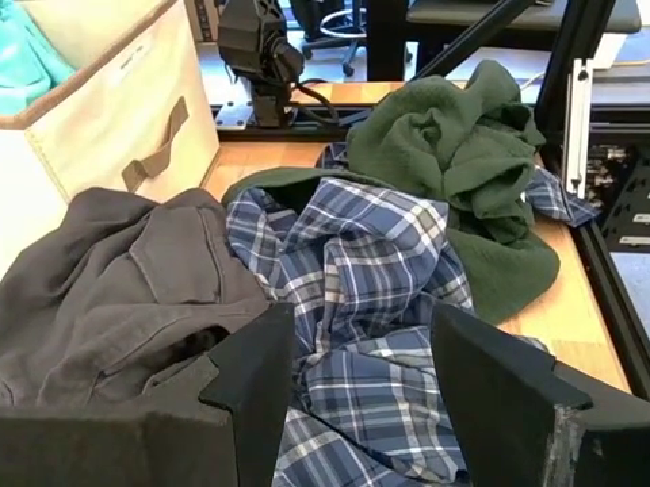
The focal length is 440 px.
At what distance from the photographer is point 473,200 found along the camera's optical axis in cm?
39.7

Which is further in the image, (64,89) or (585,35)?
(585,35)

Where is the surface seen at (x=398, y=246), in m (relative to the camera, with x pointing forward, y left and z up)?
(0.285, -0.047, -0.002)

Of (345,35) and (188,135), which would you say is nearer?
(188,135)

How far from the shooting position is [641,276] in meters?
1.42

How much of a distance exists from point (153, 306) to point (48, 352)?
8.1cm

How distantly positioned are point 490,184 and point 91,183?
0.34 meters

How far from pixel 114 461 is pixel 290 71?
56.2 centimetres

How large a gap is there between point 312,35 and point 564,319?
8.180ft

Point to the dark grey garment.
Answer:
(123, 305)

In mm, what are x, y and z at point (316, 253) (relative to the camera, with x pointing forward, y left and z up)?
(300, 6, -7)

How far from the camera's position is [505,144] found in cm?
41.3

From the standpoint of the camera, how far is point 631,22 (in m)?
0.69

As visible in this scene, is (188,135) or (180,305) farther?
(188,135)

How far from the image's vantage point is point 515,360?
0.242 ft

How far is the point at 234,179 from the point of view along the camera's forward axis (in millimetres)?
568

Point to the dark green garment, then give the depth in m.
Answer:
(467, 176), 0.395 m

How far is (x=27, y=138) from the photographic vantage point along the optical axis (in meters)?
0.28

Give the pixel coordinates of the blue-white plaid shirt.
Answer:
(367, 292)

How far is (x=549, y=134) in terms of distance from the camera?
0.57 m
